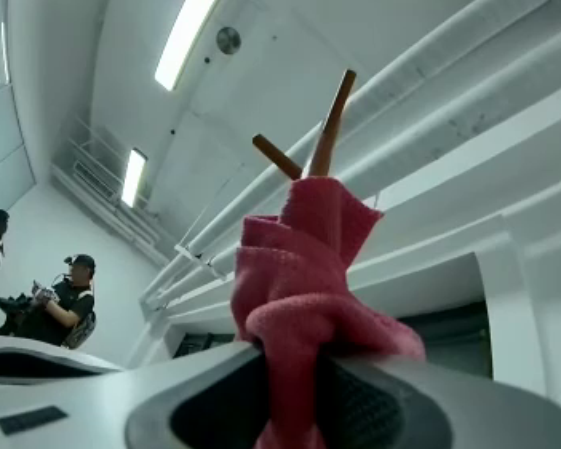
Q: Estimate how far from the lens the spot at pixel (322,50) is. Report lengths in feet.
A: 4.4
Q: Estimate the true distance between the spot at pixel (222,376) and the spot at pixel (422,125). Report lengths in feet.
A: 2.3
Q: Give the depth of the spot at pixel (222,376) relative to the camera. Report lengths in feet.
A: 0.2
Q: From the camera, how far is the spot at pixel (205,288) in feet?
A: 6.0
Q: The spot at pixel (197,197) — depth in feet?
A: 8.9
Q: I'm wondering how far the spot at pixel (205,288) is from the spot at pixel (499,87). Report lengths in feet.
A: 6.5
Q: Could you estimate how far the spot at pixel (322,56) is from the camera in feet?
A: 4.5
